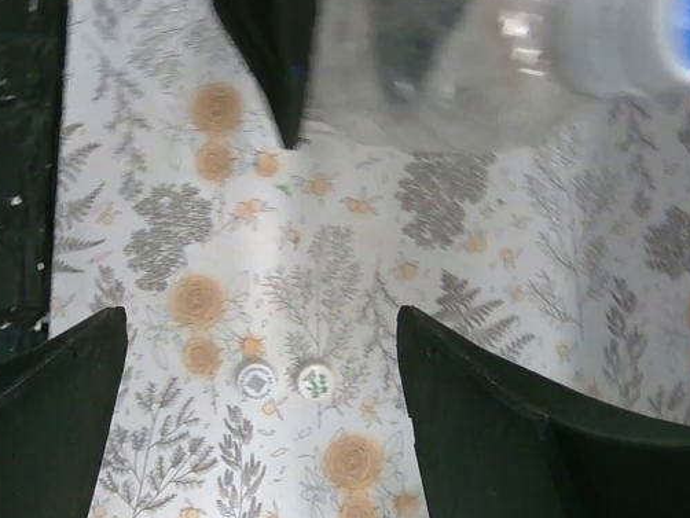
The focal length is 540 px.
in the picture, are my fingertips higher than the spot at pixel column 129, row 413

yes

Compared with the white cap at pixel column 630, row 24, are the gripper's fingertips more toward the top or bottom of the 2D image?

bottom

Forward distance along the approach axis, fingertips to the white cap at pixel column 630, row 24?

0.020 meters

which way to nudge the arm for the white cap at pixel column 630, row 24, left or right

right

